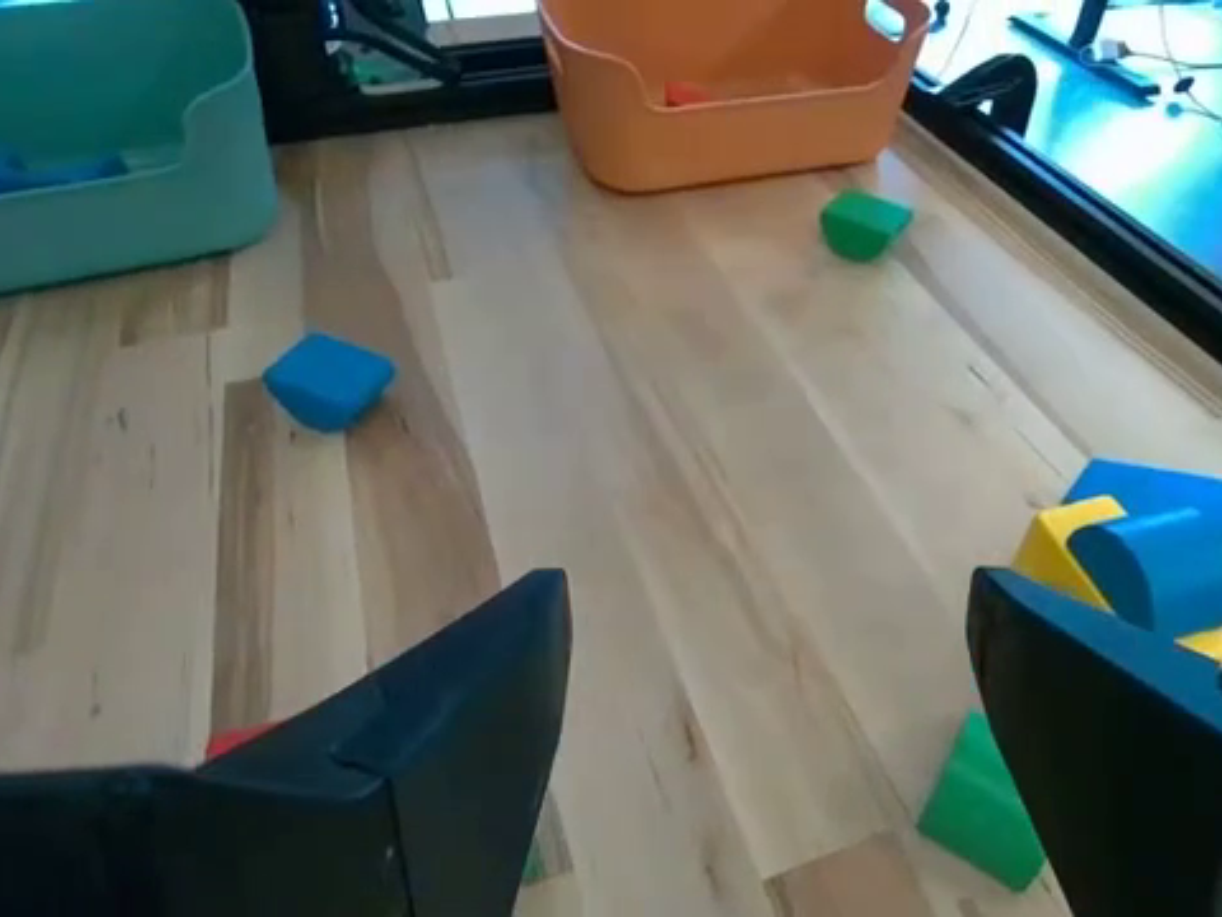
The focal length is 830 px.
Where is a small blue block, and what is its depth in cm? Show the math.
Pixel: (324, 380)
Edge pixels: (292, 414), (358, 347)
Apparent size = √((358 − 292)² + (414 − 347)²) = 94 px
Physical size ≈ 3.5 cm
Depth = focal length × physical size ÷ apparent size = 830 × 3.5 ÷ 94 = 30.9 cm
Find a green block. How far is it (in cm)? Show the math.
Pixel: (864, 220)
Edge pixels: (824, 214), (893, 239)
Apparent size = √((893 − 824)² + (239 − 214)²) = 73 px
Physical size ≈ 3.6 cm
Depth = focal length × physical size ÷ apparent size = 830 × 3.6 ÷ 73 = 40.9 cm
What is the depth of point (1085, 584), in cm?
24.2
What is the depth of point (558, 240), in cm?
41.7
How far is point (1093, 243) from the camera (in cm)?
41.6
